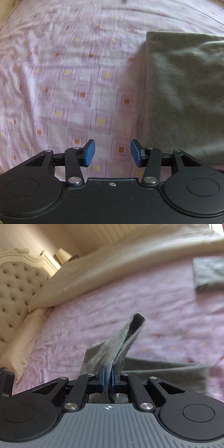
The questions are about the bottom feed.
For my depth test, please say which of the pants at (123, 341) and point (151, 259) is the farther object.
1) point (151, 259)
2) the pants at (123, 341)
1)
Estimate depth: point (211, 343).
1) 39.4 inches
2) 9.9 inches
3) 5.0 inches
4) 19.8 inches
2)
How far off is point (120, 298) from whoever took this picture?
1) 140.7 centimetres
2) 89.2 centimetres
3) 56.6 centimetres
3)
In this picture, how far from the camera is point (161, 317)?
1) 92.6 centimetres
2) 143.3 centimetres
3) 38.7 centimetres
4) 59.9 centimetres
3)
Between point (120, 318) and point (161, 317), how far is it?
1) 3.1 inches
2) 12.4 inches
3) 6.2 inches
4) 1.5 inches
3)
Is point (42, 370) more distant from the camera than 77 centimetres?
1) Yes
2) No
2)
